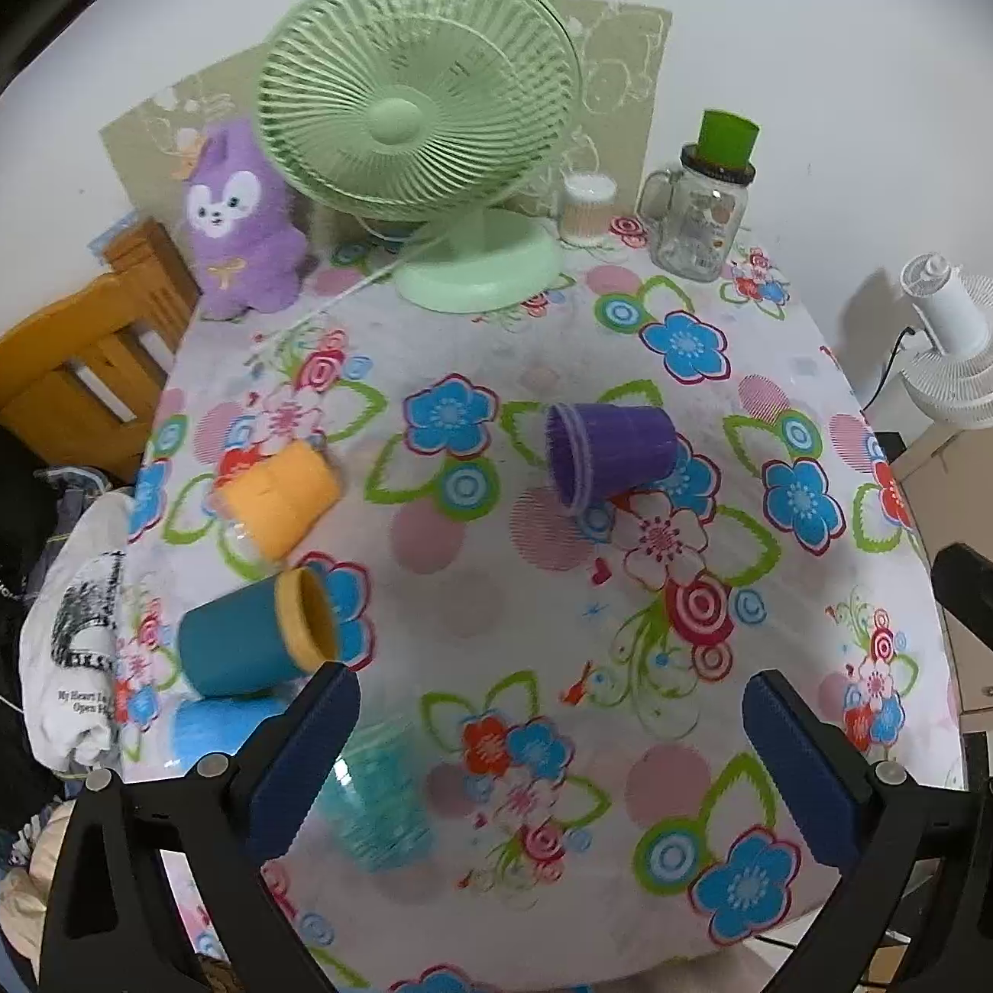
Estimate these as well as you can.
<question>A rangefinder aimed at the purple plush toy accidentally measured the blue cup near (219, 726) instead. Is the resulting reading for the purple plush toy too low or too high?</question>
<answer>too low</answer>
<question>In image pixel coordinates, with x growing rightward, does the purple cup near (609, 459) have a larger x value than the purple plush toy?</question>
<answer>yes</answer>
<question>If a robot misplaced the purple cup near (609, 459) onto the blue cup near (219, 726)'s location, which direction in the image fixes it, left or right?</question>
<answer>right</answer>
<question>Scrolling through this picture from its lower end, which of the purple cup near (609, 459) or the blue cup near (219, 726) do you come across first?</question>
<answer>the blue cup</answer>
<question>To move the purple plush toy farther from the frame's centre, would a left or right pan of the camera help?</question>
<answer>right</answer>
